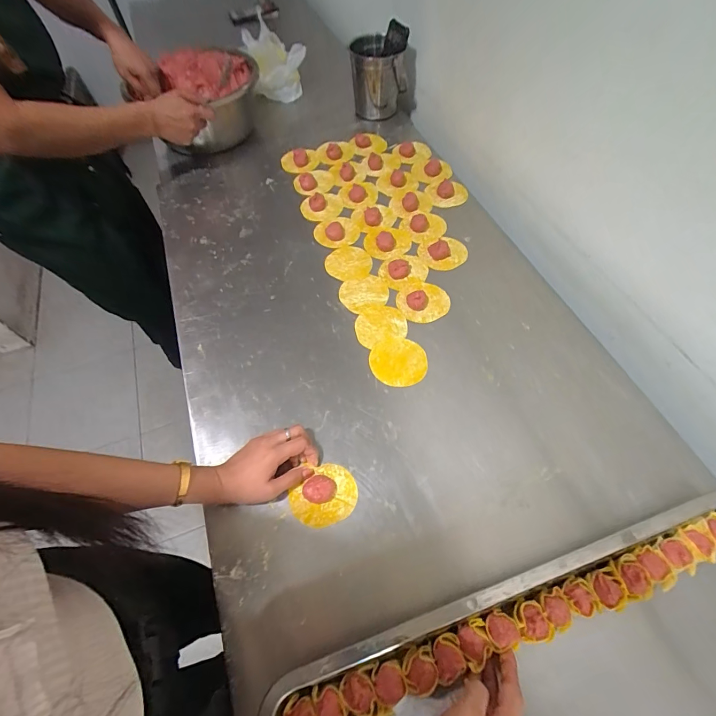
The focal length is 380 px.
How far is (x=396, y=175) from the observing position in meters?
0.780

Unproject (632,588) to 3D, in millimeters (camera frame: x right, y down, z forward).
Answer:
(280, 235, 387)

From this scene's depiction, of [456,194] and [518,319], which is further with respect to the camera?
[456,194]

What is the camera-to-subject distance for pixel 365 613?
0.414 metres

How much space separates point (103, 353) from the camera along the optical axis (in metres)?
1.608

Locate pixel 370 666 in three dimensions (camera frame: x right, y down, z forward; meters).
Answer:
(0.012, 0.299, 0.368)

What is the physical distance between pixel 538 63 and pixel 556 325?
1.338 feet

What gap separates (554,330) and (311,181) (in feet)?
1.803

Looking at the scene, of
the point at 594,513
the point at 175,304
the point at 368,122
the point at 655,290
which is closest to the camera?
the point at 594,513

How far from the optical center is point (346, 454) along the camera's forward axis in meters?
0.503

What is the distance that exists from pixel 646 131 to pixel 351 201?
0.477 metres

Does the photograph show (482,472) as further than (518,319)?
No

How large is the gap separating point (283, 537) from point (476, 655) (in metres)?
0.232

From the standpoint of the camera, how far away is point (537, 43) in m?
0.584

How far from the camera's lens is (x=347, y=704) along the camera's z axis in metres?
0.348

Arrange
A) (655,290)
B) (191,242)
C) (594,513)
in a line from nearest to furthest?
(594,513) < (655,290) < (191,242)

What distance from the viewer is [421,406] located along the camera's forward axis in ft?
1.732

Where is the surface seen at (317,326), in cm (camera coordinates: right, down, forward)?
(-6.5, -5.0, 61.2)

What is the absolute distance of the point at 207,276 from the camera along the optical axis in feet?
2.223

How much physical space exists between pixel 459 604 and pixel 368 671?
109mm

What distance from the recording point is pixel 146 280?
38.70 inches

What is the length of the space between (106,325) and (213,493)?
4.657ft

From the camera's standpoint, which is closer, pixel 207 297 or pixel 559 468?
pixel 559 468
